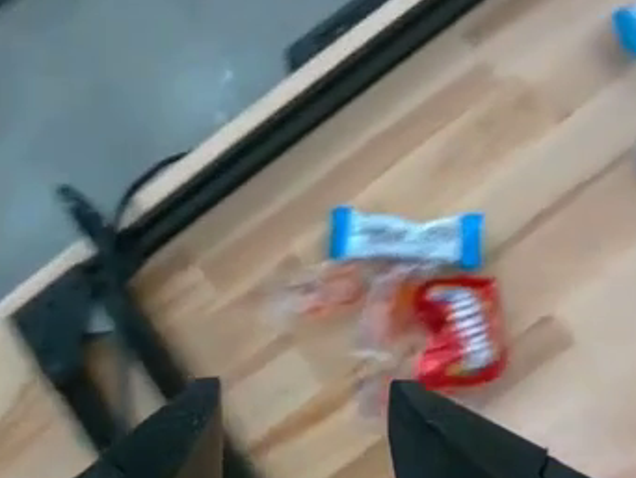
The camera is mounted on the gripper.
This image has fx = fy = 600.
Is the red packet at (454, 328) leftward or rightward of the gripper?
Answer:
right
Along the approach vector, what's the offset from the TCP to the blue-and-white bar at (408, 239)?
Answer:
around 26.0 cm
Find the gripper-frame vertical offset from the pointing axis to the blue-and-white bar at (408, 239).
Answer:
down by 3.5 cm
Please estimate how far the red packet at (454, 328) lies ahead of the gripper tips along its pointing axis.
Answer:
around 22.0 cm
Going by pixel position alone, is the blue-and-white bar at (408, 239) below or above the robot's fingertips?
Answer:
above
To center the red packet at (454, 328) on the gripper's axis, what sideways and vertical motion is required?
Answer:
right by 10.4 cm, down by 7.7 cm
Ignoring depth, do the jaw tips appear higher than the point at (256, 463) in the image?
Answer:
yes
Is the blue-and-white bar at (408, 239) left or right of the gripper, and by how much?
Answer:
right by 8.3 cm
